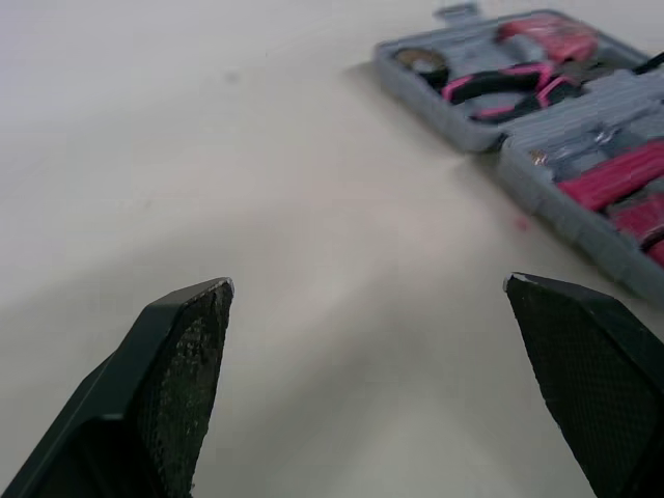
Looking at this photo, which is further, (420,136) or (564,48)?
(564,48)

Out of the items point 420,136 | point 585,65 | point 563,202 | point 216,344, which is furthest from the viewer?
point 585,65

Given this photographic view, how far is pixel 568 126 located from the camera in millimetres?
232

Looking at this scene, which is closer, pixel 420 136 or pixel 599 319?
pixel 599 319

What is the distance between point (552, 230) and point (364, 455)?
0.149 meters

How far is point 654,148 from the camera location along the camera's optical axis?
0.221 m

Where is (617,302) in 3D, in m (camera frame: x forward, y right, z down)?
(0.073, 0.052, 0.010)

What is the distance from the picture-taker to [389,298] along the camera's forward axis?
0.162 metres

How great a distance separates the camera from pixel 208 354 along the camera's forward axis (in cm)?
8.4

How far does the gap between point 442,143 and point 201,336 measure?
0.196m

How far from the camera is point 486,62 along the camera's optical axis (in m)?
0.292

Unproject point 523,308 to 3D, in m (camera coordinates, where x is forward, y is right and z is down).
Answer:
(0.095, 0.045, 0.014)

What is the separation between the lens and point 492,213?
20.4 cm

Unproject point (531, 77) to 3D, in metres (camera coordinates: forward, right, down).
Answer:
(0.267, 0.132, -0.115)

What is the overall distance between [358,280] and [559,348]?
0.307 feet

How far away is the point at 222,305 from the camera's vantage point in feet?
0.315

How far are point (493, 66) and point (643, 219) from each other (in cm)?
16.1

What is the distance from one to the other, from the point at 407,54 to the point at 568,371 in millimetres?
252

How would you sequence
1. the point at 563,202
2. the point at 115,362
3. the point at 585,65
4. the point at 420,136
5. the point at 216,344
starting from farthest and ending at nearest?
1. the point at 585,65
2. the point at 420,136
3. the point at 563,202
4. the point at 216,344
5. the point at 115,362

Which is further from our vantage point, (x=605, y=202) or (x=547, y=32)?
(x=547, y=32)

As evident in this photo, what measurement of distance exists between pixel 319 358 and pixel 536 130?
18.1 centimetres

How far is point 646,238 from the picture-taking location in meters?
0.178

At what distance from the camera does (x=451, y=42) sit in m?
0.297
